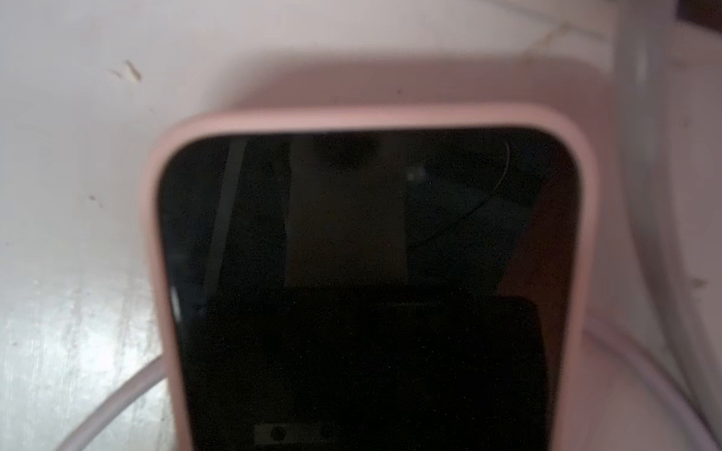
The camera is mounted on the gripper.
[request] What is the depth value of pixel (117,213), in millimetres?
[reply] 79 mm
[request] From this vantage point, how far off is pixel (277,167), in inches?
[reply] 2.9 in
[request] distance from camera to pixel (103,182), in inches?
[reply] 3.1 in
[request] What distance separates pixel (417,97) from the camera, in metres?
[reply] 0.077 m
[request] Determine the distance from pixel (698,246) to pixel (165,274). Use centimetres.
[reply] 10.6 cm
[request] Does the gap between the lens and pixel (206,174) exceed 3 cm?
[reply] yes
